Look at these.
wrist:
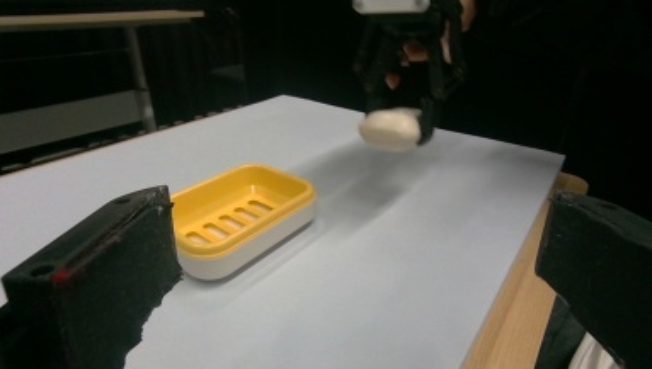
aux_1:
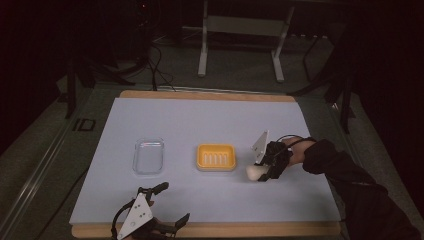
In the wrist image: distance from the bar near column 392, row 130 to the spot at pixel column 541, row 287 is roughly 16.9 cm
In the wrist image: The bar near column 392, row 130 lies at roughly 29.9 cm from the camera.
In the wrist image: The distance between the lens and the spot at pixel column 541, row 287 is 28.5 cm.
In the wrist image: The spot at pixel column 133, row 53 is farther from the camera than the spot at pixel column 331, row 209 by 118.1 cm.
